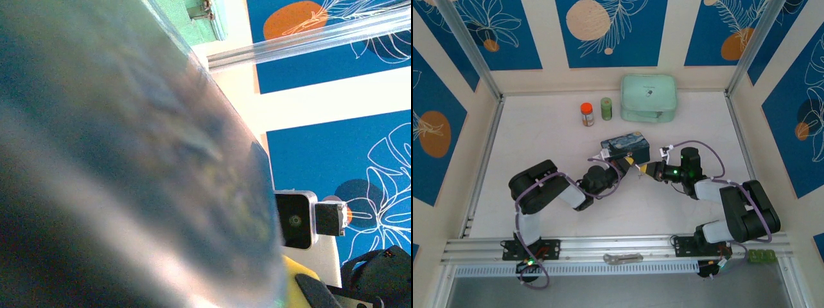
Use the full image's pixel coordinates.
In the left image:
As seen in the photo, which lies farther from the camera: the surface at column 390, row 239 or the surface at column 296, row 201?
surface at column 390, row 239
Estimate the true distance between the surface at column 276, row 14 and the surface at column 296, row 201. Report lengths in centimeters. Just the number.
57
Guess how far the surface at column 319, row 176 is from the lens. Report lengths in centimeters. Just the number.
61
